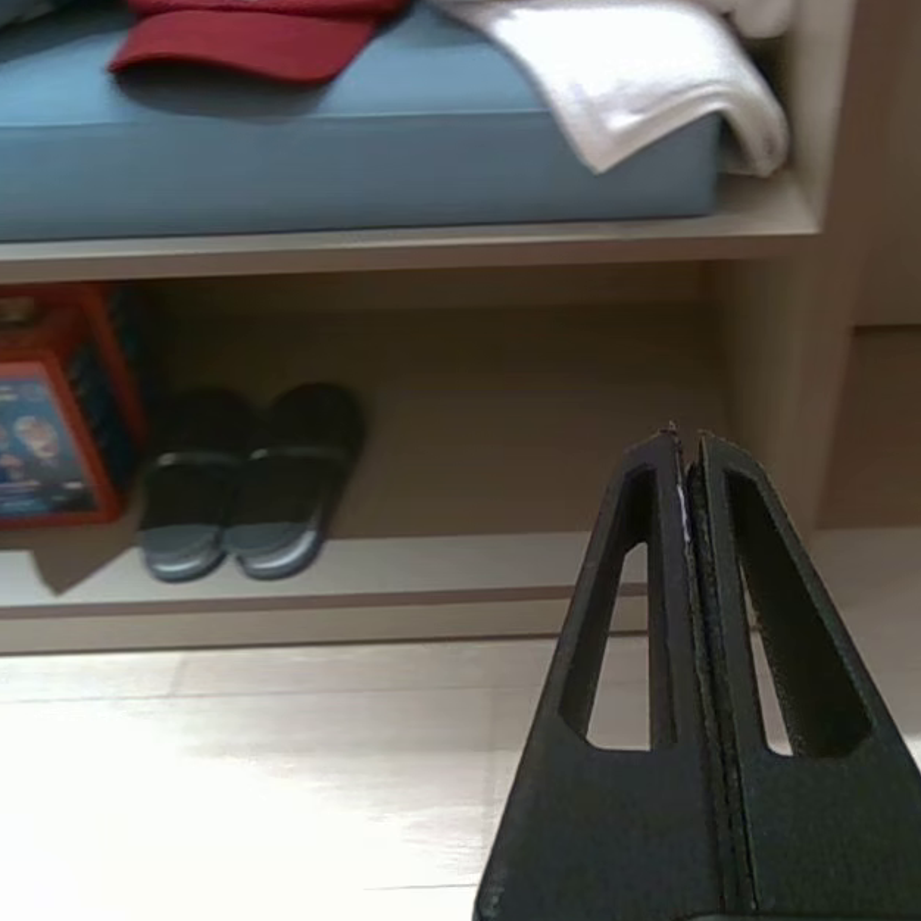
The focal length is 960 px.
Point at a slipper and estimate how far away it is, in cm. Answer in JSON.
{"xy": [294, 475], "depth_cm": 97.3}
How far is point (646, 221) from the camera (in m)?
0.684
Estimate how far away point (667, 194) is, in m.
0.672
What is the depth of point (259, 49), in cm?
61.8
